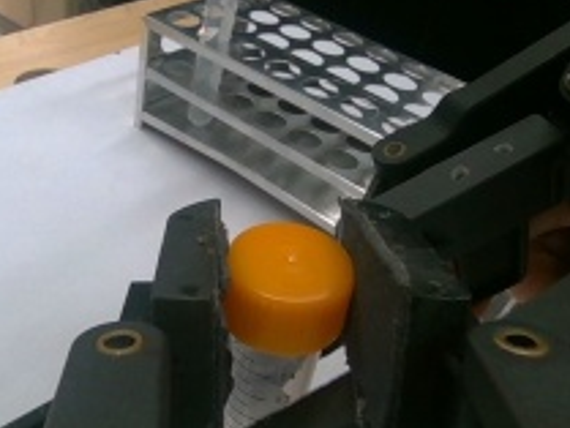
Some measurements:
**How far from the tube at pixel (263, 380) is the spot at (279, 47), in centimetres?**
26.7 centimetres.

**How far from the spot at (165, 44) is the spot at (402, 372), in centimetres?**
32.9 centimetres.

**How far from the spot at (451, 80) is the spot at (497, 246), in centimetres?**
22.3 centimetres.

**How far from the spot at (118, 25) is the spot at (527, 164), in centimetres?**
47.8 centimetres.

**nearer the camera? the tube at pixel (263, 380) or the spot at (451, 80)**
The tube at pixel (263, 380).

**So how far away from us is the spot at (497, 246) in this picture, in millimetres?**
145 millimetres.

